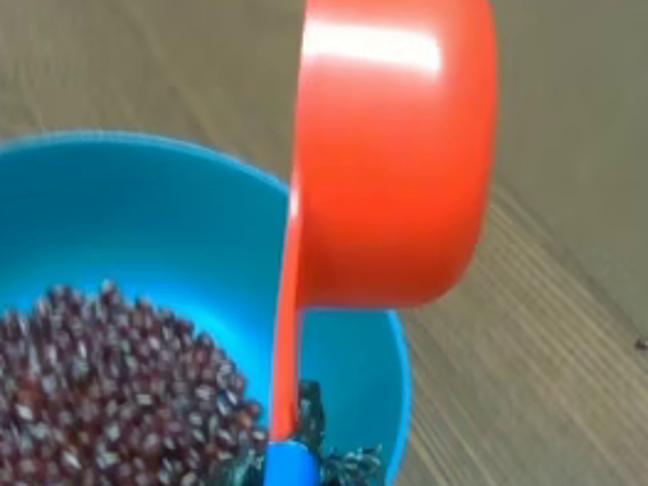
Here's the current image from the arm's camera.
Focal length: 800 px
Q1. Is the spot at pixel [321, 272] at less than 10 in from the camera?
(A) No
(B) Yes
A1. (B)

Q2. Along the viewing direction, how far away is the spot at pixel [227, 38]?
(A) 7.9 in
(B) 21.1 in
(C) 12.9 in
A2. (B)

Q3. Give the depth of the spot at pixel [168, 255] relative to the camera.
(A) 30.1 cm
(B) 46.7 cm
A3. (A)

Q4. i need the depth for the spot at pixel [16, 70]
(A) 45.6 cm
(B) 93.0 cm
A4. (A)

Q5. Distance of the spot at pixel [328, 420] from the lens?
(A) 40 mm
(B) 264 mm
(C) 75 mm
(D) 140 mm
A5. (B)

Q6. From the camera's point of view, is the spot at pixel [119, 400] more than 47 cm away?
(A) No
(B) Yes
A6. (A)

